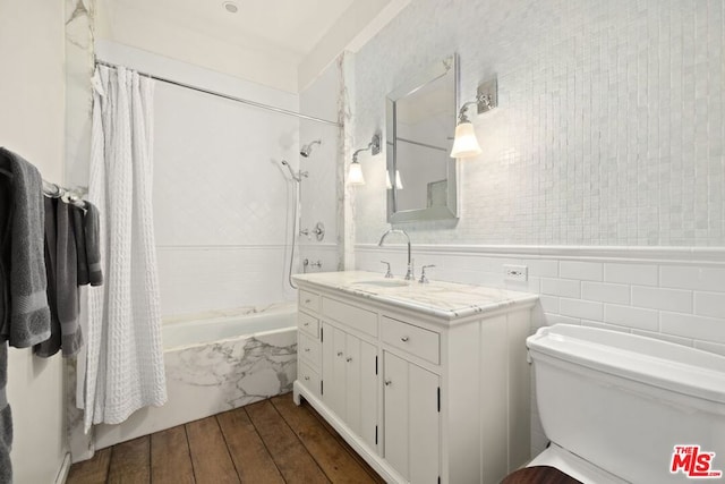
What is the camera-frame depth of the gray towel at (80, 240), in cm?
109.6
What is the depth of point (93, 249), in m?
1.113
